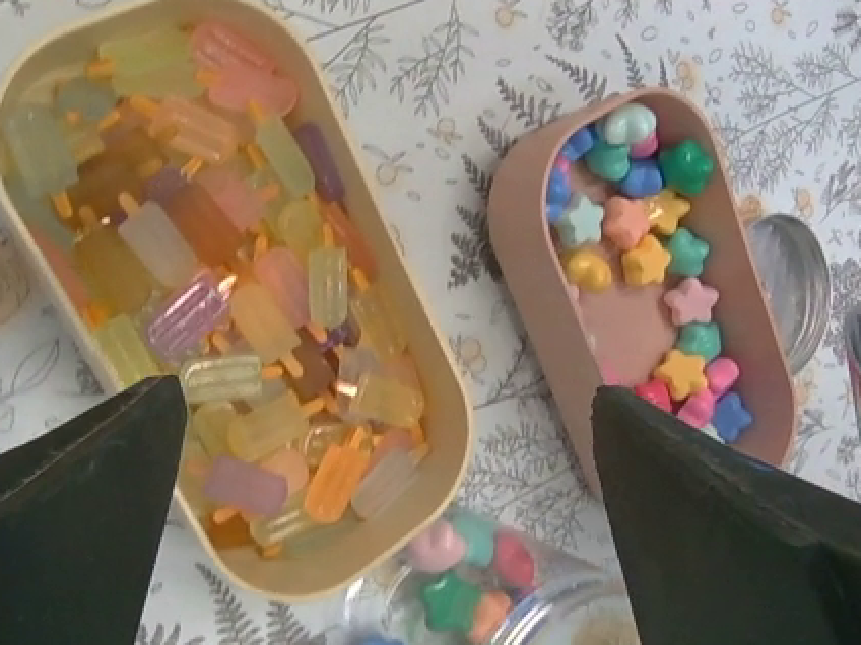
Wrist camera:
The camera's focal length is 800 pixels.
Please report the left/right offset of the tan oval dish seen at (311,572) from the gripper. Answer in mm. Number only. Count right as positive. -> -26
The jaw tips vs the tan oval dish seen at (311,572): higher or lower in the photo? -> higher
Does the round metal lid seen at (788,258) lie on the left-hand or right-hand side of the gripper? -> right
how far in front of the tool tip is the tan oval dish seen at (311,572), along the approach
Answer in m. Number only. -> 0.019
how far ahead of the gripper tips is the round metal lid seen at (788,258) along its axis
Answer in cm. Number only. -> 20.8
